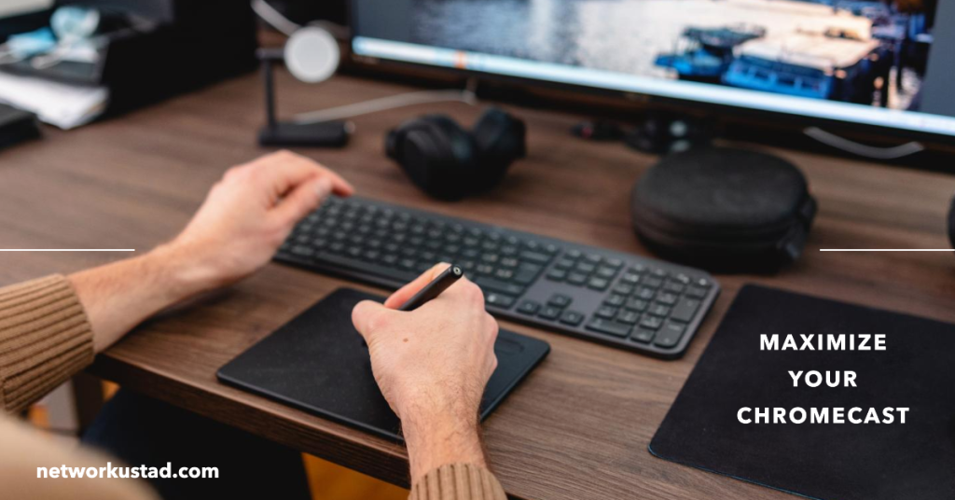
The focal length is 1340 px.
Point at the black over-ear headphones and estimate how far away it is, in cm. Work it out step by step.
Pixel: (458, 152)
Edges: (389, 157), (526, 146)
Apparent span = √((526 - 389)² + (157 - 146)²) = 137 px
Real span ≈ 15.1 cm
Depth = focal length · real span / apparent span = 1340 · 15.1 / 137 = 147.7 cm
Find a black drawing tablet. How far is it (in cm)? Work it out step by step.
Pixel: (346, 367)
Edges: (220, 369), (532, 369)
Apparent span = 532 - 220 = 312 px
Real span ≈ 27.4 cm
Depth = focal length · real span / apparent span = 1340 · 27.4 / 312 = 117.7 cm
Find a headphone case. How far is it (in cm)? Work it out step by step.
Pixel: (723, 210)
Edges: (631, 202), (812, 216)
Apparent span = √((812 - 631)² + (216 - 202)²) = 182 px
Real span ≈ 18.0 cm
Depth = focal length · real span / apparent span = 1340 · 18.0 / 182 = 132.5 cm
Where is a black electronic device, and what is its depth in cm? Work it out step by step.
Pixel: (512, 273)
Edges: (298, 228), (703, 315)
Apparent span = √((703 - 298)² + (315 - 228)²) = 414 px
Real span ≈ 40.1 cm
Depth = focal length · real span / apparent span = 1340 · 40.1 / 414 = 129.8 cm
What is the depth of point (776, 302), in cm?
126.8
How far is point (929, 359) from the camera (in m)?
1.178
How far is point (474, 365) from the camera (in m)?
1.130
